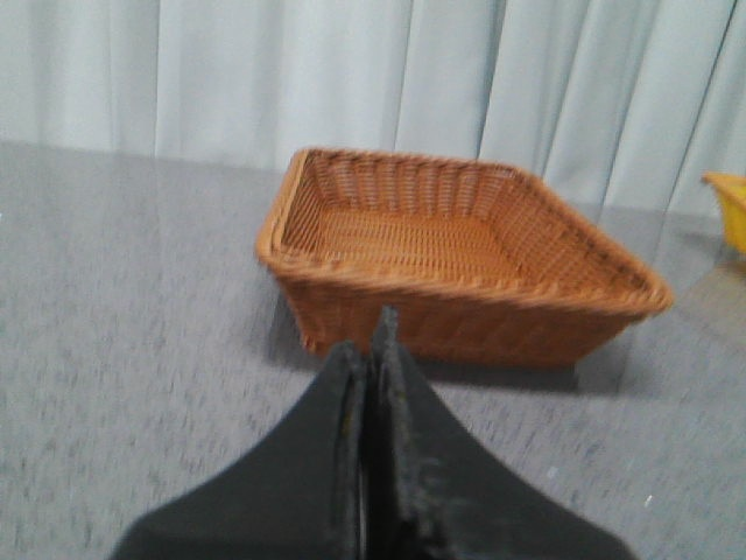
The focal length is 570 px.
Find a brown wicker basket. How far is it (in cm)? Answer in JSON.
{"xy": [350, 293], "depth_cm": 29.9}
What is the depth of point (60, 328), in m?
0.34
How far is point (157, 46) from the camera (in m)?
0.71
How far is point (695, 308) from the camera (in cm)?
48.3
